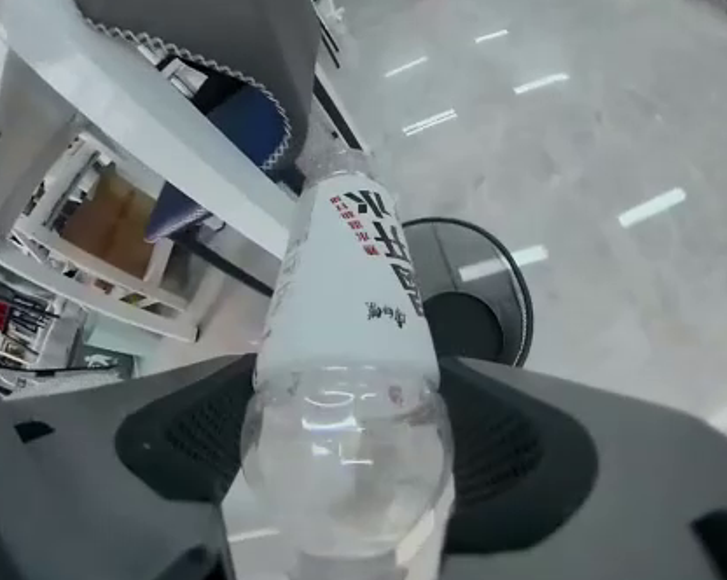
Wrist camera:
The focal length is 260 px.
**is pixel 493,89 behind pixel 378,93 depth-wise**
no

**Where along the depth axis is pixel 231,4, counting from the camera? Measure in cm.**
11.6 cm

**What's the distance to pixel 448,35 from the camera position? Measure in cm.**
90.6 cm

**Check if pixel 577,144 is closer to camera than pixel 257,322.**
yes

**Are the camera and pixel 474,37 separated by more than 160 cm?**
no

